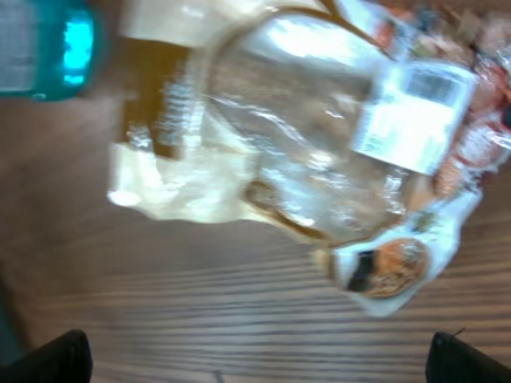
Input: I'm about to grab the printed label at pixel (422, 91). How wide is it? Answer in mm. Reply in plain English.
Output: Close to 42 mm.
